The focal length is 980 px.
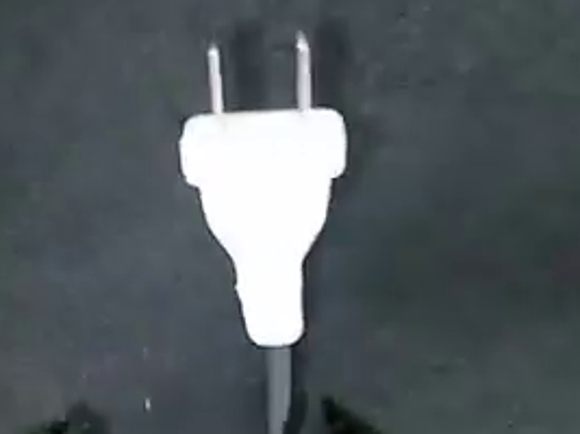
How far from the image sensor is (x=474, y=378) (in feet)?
0.597

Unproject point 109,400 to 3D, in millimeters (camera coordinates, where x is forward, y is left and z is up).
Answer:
(184, 34, -35)

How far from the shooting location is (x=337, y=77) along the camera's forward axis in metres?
0.154

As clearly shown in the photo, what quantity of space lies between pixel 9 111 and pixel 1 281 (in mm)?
33

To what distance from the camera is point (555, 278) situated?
6.77 inches

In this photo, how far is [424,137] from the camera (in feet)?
0.521

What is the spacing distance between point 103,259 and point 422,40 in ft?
0.208

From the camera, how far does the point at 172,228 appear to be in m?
0.166

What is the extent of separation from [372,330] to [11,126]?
0.072 m

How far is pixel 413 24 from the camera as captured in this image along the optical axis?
15.0 cm

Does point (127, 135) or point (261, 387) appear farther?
point (261, 387)

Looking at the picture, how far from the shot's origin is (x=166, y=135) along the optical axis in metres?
0.158

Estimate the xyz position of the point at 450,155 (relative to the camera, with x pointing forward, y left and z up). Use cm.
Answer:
(16.1, -2.5, 0.9)

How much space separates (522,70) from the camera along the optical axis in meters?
0.154

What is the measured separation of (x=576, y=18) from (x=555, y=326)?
54mm
